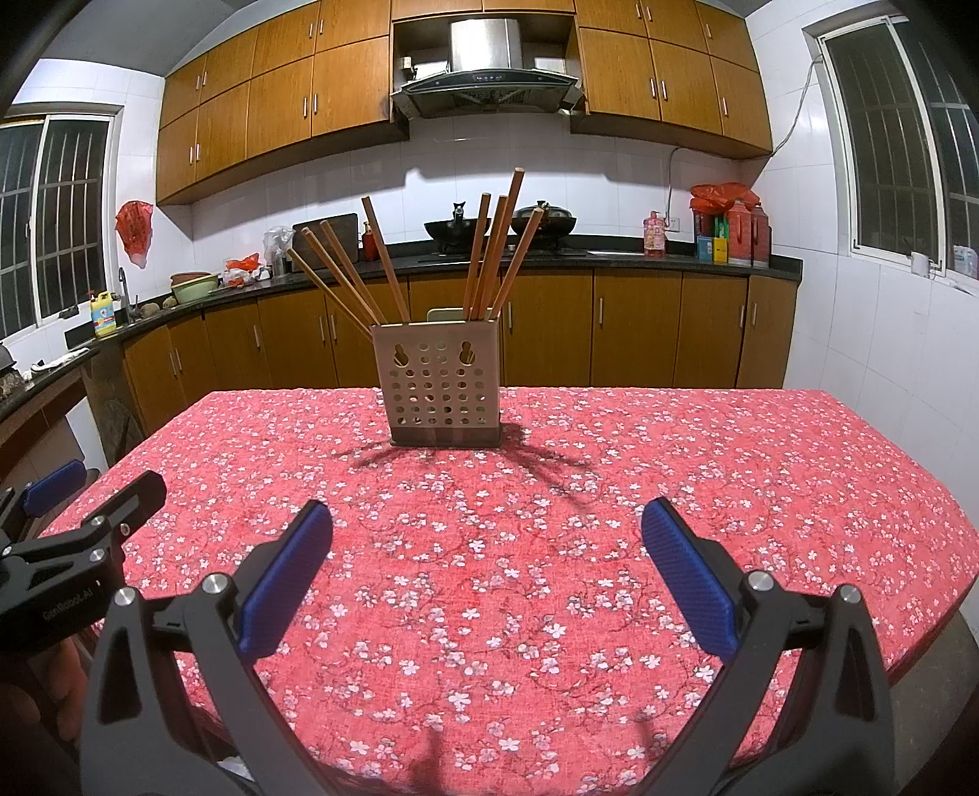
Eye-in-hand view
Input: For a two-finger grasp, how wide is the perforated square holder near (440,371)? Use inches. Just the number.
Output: 5.1
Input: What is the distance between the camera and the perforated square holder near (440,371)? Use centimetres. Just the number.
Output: 38.7
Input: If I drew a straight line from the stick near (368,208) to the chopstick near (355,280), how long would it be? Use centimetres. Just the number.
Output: 7.4
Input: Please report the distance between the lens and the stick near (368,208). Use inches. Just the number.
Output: 11.5
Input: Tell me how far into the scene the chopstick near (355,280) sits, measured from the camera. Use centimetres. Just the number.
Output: 33.6
